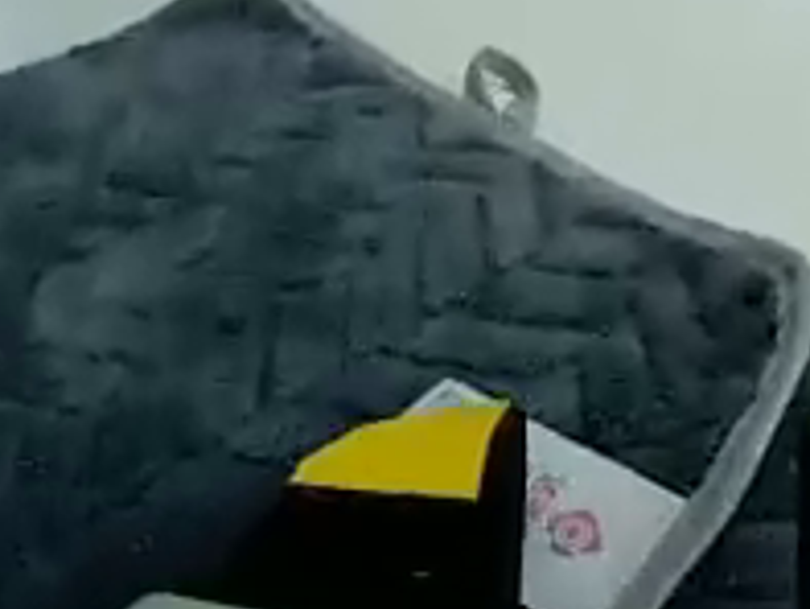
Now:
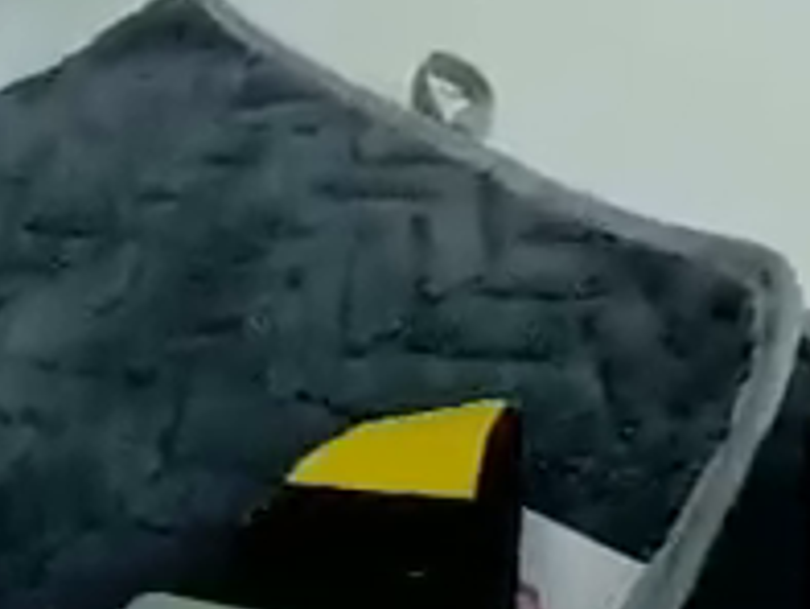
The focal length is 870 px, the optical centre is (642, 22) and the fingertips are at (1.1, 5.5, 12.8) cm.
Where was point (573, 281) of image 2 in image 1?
[620, 262]
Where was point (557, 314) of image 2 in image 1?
[605, 290]
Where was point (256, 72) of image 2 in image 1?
[321, 54]
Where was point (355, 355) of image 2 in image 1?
[430, 317]
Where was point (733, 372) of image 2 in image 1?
[759, 348]
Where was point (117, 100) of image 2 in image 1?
[186, 71]
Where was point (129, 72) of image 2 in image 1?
[197, 43]
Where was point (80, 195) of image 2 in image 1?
[154, 157]
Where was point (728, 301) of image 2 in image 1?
[755, 290]
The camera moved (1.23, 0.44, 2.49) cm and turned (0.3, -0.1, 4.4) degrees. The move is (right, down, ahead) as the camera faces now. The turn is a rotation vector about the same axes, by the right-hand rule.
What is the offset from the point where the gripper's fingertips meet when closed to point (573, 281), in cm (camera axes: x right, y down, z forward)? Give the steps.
Same point in image 1: (620, 262)
Lens distortion: small
Corrected for the turn = (620, 262) rotated by (-0.3, 0.1, -4.4) degrees = (640, 268)
Parallax in x = 640 − 573 = 67 px
Pixels from centre = 640 − 642 = -2 px
Depth = (focal length × move right − pixels from centre × move ahead) / parallax = (870 × 1.23 − (-2) × 2.49) / 67 = (1070.1 − (-4.98)) / 67 = 1075.08 / 67 = 16.0 cm
Right of the camera = (x − centre x) × depth / focal length = (573 − 642) × 16.0 / 870 = -1.3 cm
Down from the camera = (y − centre y) × depth / focal length = (281 − 22) × 16.0 / 870 = 4.8 cm
From the fingertips = (right, down, depth) − fingertips = (-1.3, 4.8, 16.0) − (1.1, 5.5, 12.8) = (-2.4, -0.7, 3.2) cm
Would the fingertips close on that exact spot? no
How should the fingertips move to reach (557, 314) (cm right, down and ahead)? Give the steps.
Same point in image 1: (605, 290)
Lens distortion: small
Corrected for the turn = (605, 290) rotated by (-0.3, 0.1, -4.4) degrees = (627, 297)
Parallax in x = 627 − 557 = 70 px
Pixels from centre = 627 − 642 = -15 px
Depth = (focal length × move right − pixels from centre × move ahead) / parallax = (870 × 1.23 − (-15) × 2.49) / 70 = (1070.1 − (-37.35)) / 70 = 1107.45 / 70 = 15.8 cm
Right of the camera ≈ -1.6 cm
Down from the camera ≈ 5.6 cm
From the fingertips = (right, down, depth) − fingertips = (-1.6, 5.6, 15.8) − (1.1, 5.5, 12.8) = (-2.7, 0.1, 3.0) cm
Would the fingertips close on that exact spot? no
